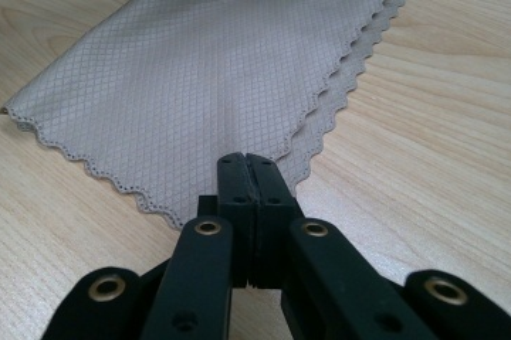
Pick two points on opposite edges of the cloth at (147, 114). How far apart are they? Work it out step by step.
Actual span ≈ 14.0 cm
Edge pixels: (9, 114), (334, 114)
Apparent span = 334 - 9 = 325 px
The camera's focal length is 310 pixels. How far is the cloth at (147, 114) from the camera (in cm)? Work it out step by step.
Depth = focal length · actual span / apparent span = 310 · 14.0 / 325 = 13.4 cm
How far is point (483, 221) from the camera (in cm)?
11.0
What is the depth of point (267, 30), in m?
0.167
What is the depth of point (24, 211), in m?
0.115
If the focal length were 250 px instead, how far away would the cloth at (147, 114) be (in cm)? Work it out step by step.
Depth = focal length · actual span / apparent span = 250 · 14.0 / 325 = 10.8 cm
